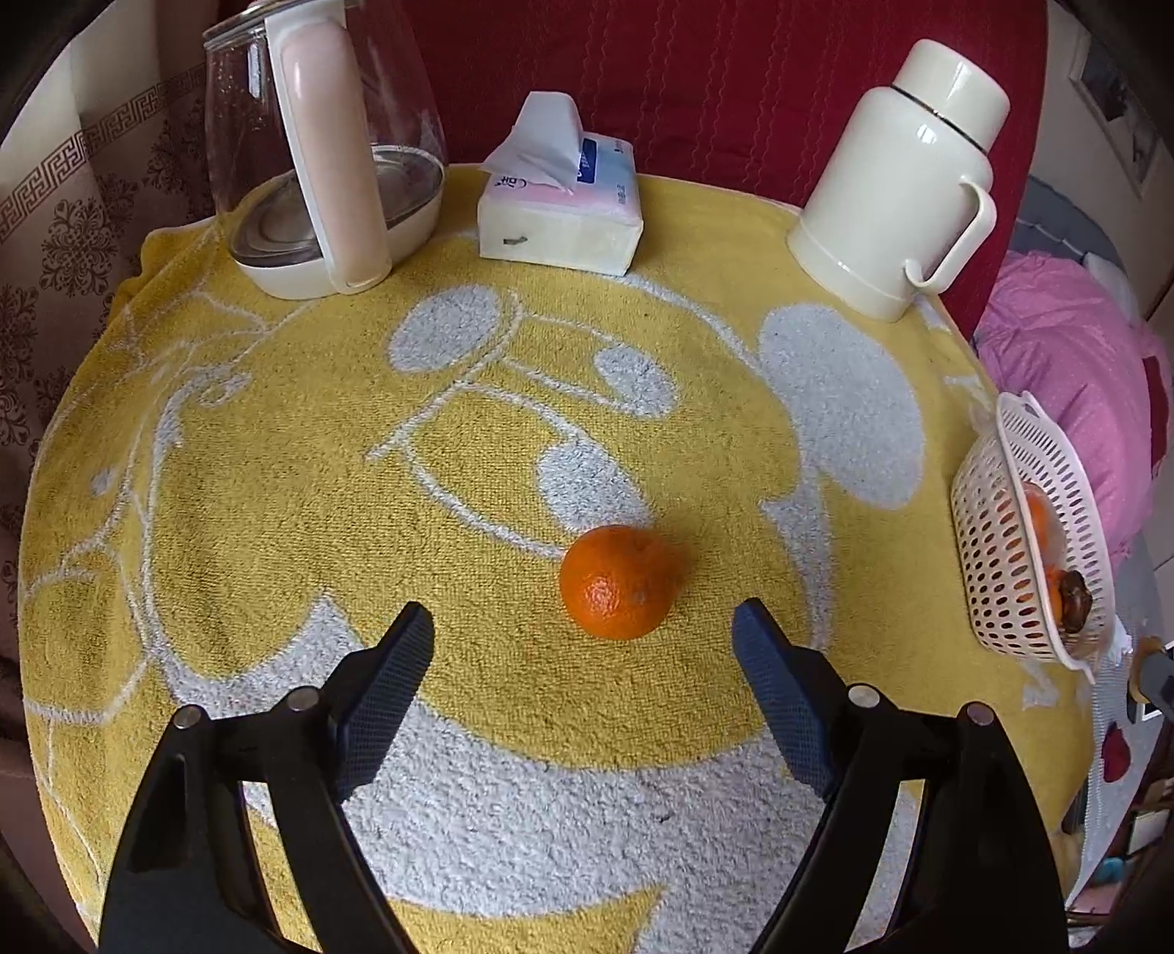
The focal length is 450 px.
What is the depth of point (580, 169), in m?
0.225
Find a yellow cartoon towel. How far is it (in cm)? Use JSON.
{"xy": [309, 470], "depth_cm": 16.7}
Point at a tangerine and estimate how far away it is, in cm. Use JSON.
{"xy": [618, 580], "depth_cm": 14.0}
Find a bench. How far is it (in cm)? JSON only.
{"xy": [243, 470], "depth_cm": 15.9}
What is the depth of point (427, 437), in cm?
18.1
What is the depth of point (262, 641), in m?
0.135
